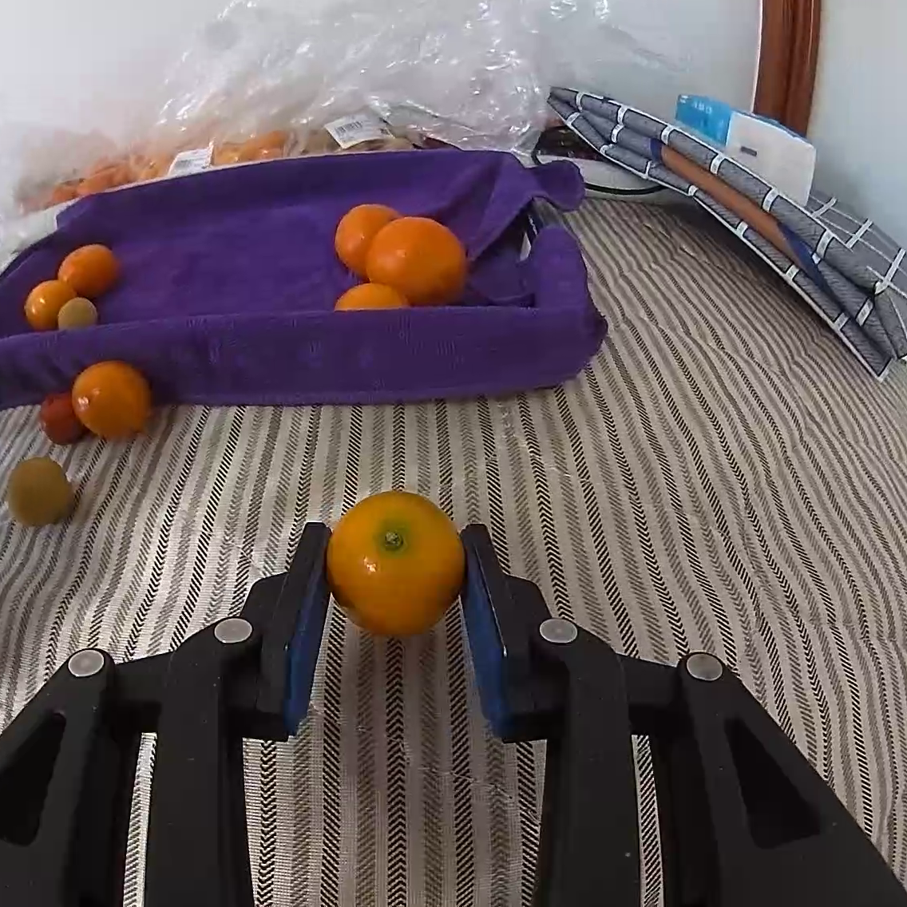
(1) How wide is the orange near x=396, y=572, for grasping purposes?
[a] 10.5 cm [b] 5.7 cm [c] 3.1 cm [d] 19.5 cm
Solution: c
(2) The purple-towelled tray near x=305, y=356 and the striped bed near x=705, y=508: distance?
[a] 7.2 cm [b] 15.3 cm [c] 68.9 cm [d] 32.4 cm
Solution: b
